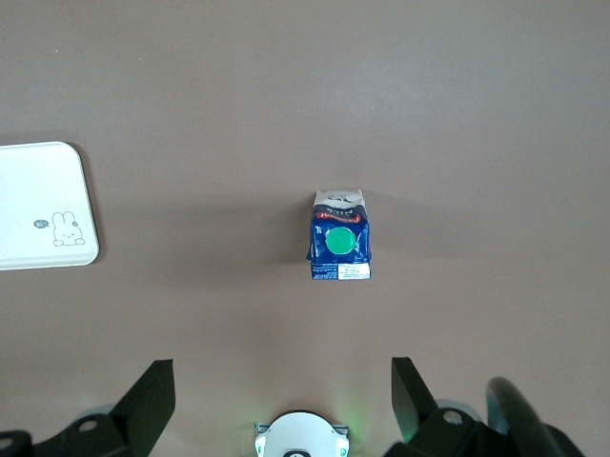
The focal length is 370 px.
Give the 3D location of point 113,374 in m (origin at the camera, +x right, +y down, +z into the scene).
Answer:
(-0.389, 0.291, 0.735)

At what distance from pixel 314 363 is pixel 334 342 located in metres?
0.06

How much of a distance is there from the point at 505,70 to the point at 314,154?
0.32 meters

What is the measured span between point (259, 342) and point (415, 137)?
1.509ft

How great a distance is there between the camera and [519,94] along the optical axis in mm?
568

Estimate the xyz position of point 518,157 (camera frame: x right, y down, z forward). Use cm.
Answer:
(34.2, -11.7, 59.0)

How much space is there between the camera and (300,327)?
685mm

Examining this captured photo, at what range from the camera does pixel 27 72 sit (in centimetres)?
60.2

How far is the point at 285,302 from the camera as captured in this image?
0.68 meters

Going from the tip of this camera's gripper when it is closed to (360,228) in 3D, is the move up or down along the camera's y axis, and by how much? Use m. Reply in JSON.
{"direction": "up", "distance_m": 0.062}

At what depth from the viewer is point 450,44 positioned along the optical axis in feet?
1.82

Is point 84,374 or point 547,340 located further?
point 84,374

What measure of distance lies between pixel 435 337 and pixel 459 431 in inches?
24.58

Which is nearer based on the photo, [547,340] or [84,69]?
[84,69]

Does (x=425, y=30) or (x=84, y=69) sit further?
(x=84, y=69)

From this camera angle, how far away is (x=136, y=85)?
59.7cm

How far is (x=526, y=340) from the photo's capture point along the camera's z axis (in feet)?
2.19

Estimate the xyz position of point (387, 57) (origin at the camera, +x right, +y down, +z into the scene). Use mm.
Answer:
(124, -266, 566)

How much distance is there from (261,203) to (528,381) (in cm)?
59.7

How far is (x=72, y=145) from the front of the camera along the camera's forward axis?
2.054 ft

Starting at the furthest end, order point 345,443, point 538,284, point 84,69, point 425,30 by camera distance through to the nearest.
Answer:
point 345,443 → point 538,284 → point 84,69 → point 425,30

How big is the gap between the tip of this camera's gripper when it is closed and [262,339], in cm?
55.7

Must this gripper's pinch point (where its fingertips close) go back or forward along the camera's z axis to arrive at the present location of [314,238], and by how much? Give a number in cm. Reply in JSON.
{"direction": "forward", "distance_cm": 27.8}

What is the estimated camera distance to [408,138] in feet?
1.95

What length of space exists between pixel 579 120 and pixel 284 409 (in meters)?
0.73

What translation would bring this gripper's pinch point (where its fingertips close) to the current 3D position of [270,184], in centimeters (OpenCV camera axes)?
(-5.2, -13.7, 46.0)

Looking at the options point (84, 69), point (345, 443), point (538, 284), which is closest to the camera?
point (84, 69)
